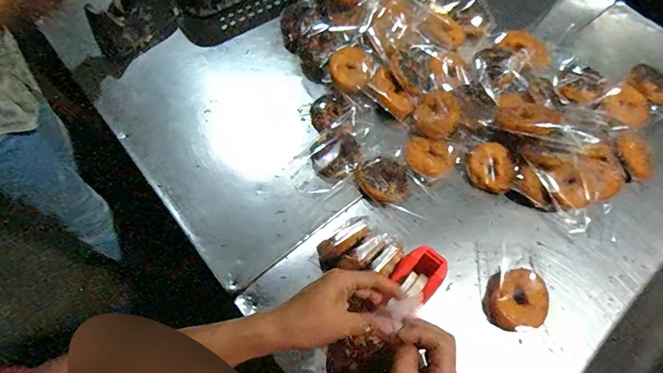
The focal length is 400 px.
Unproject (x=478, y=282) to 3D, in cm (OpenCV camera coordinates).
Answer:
(25.9, 16.9, 69.8)

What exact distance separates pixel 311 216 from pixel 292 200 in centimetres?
4.8

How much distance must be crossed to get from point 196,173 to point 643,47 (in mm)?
1077

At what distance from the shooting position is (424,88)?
0.83 m

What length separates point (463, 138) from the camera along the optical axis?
0.78 m

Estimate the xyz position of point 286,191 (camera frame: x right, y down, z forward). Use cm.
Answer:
(-8.6, 0.9, 75.7)

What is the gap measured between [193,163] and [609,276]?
80.4cm

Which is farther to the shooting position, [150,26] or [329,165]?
[150,26]

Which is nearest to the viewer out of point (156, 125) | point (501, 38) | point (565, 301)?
point (565, 301)

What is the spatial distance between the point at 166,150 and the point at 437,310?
595mm

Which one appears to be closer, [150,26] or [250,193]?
[250,193]

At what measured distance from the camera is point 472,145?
2.530 ft

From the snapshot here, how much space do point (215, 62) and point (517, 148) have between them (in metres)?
0.66

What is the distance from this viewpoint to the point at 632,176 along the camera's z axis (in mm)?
786

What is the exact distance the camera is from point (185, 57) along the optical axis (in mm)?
883

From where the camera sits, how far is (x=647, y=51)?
0.95m

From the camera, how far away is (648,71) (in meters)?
0.86

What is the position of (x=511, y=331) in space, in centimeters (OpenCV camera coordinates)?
(30.4, 24.6, 66.9)

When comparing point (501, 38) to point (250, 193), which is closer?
point (250, 193)

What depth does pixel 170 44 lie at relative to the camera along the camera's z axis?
2.918 feet

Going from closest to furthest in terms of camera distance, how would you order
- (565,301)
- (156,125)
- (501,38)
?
(565,301) → (156,125) → (501,38)

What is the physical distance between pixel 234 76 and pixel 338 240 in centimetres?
46.7

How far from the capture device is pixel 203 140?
0.80m
